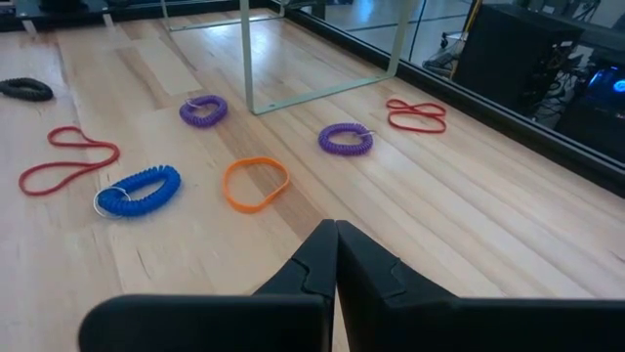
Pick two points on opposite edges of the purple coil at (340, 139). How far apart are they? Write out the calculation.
True size: about 5.4 cm
Edge pixels: (318, 139), (372, 139)
Size in pixels = 372 - 318 = 54 px
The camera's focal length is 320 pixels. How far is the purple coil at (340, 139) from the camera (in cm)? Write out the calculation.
Distance = focal length * true size / size in pixels = 320 * 5.4 / 54 = 32.0 cm
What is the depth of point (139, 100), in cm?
35.7
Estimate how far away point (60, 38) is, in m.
0.48
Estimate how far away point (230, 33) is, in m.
0.55
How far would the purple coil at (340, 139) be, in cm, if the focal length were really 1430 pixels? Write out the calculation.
Distance = focal length * true size / size in pixels = 1430 * 5.4 / 54 = 143.0 cm
